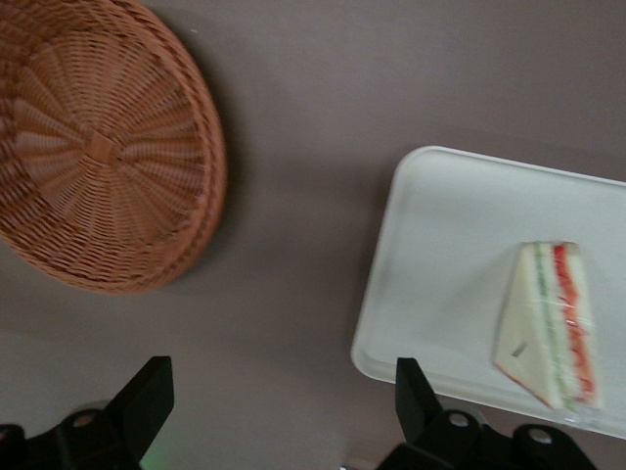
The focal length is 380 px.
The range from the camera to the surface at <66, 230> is 0.427 meters.
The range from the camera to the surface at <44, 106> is 0.386 meters.
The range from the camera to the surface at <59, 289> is 0.478 meters.
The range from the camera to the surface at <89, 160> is 0.396 meters.
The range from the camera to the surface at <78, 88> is 0.373 meters.
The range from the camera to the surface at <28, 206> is 0.416 meters.
